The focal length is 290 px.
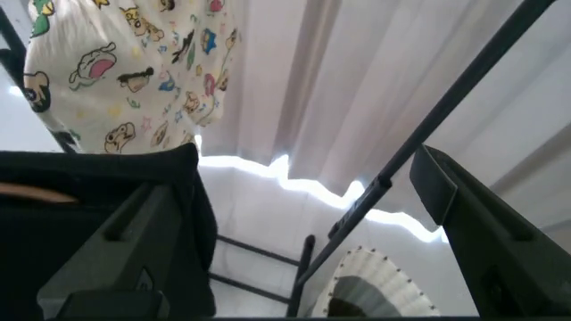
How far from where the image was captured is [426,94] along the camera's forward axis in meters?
0.799

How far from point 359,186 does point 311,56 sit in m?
0.568

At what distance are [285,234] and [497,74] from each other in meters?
0.876

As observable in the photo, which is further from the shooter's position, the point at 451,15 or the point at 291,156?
the point at 291,156

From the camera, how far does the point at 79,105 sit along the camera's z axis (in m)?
0.296

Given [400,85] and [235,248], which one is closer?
[400,85]

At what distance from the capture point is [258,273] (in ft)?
3.565

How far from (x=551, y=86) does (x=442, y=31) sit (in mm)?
308

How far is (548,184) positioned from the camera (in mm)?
922

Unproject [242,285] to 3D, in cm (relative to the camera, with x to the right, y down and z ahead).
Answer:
(-14.7, 45.1, 104.8)

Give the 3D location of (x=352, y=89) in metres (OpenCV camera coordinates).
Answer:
(0.208, -0.214, 0.860)

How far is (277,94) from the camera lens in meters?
0.954

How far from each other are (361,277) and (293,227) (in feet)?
1.407

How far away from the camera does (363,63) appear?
79.2 cm

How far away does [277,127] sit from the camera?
1.067 m

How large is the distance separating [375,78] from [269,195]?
67.0 cm

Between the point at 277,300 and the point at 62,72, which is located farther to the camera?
the point at 277,300

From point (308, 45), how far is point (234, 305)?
890 mm

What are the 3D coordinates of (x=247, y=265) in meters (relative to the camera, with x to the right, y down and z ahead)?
(-0.133, 0.393, 1.095)

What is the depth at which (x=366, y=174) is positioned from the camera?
3.588 feet

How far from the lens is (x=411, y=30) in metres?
0.692

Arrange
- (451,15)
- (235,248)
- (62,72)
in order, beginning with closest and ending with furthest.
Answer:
(62,72)
(451,15)
(235,248)

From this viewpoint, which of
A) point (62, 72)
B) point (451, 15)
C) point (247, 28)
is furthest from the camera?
point (247, 28)
